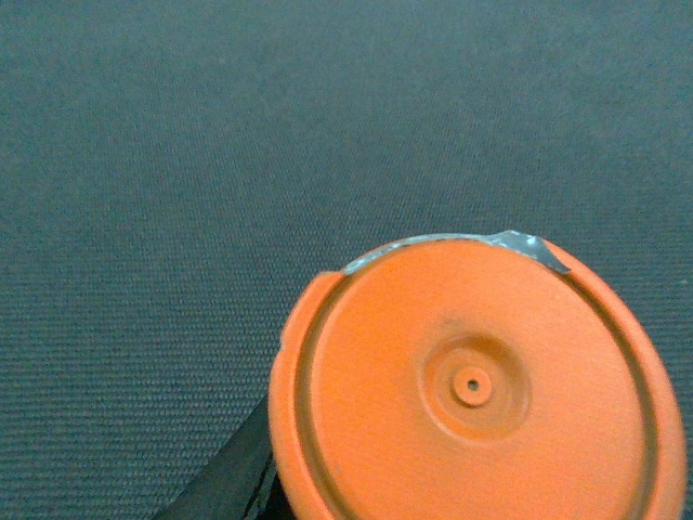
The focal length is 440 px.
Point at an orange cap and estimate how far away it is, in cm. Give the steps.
Position in the image: (462, 376)
Opposite edges: (272, 375), (666, 375)
Apparent size = 666 - 272 = 394 px
Real size ≈ 5.6 cm
Depth = focal length × real size / apparent size = 440 × 5.6 / 394 = 6.3 cm
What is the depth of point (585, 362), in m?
0.062
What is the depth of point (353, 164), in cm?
20.8
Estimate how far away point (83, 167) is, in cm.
21.1
